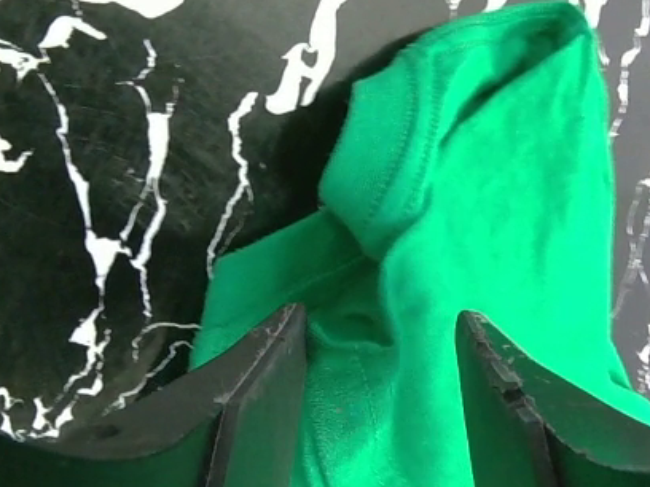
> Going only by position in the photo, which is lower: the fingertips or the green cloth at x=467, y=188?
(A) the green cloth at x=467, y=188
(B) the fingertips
(B)
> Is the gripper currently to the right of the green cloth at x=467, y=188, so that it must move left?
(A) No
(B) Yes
(A)
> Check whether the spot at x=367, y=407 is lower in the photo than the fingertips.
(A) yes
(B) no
(A)
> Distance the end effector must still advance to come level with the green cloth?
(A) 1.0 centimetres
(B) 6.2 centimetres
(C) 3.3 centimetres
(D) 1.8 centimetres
(B)
